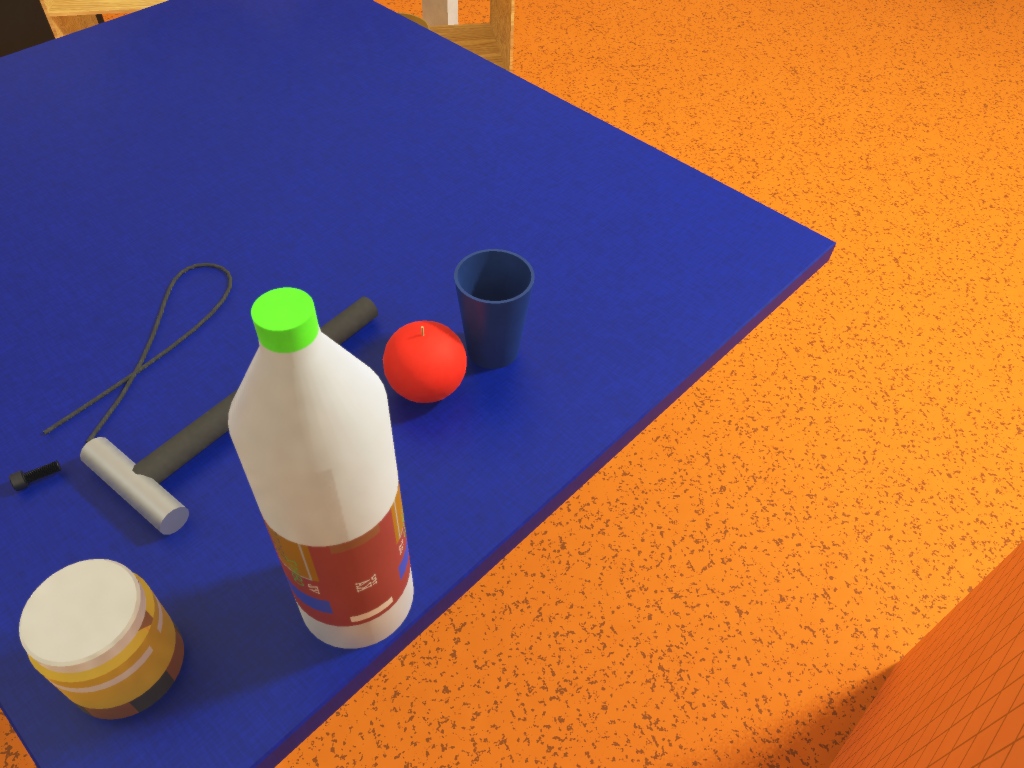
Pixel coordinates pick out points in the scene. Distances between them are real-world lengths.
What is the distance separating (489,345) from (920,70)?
2363 mm

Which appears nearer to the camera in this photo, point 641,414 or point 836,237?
point 641,414

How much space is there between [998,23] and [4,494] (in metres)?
3.194

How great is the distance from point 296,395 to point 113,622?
0.227m

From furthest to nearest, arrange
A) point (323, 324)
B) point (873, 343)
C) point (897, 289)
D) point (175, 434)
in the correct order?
point (897, 289) → point (873, 343) → point (323, 324) → point (175, 434)

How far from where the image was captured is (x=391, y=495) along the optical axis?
497 millimetres

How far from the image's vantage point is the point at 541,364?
791 mm

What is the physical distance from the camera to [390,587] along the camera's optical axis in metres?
0.561

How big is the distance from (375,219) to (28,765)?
3.032 feet

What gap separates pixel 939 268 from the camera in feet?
6.213

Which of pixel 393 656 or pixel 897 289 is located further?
pixel 897 289

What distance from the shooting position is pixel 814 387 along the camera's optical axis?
64.64 inches

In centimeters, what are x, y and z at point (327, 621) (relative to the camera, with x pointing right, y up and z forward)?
(-13.0, -16.7, 56.7)

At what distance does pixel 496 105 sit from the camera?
3.590ft

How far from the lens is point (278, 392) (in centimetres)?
40.7

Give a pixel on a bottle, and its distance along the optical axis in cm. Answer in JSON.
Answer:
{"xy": [324, 474], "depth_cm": 42.9}

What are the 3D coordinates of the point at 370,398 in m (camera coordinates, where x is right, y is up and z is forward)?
(-0.077, -0.008, 0.441)

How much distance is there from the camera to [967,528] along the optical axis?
56.57 inches
